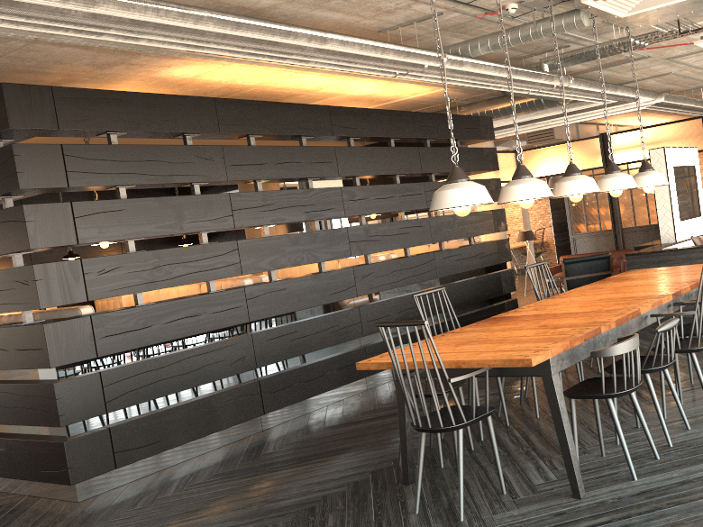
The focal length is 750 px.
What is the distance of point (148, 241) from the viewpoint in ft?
41.6

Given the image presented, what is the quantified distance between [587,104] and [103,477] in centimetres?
649

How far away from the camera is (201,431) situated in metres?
6.21

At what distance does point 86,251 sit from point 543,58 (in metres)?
7.61

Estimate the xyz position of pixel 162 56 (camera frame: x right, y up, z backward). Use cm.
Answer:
(-143, 164, -652)

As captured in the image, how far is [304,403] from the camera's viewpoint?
22.9ft

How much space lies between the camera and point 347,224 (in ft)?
63.2

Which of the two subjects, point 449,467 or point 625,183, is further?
point 625,183

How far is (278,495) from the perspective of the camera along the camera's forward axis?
4.84m

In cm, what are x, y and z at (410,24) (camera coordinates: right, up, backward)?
(46, 189, -600)

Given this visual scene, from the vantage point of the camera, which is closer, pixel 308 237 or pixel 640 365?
pixel 640 365

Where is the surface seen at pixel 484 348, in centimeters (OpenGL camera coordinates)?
(70, -46, -399)

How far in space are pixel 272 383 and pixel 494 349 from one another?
10.4ft

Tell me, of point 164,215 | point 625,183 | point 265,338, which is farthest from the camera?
point 265,338

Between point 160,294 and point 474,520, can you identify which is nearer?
point 474,520

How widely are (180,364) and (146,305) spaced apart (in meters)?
0.51

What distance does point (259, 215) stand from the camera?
673 centimetres

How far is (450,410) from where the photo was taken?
3779mm

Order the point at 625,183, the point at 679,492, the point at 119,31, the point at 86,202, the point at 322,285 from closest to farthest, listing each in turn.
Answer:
the point at 679,492
the point at 119,31
the point at 625,183
the point at 86,202
the point at 322,285

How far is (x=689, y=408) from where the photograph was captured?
472cm

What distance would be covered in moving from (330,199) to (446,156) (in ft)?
6.17

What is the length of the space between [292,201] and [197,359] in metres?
1.60

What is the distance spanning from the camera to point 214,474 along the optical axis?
5.62m
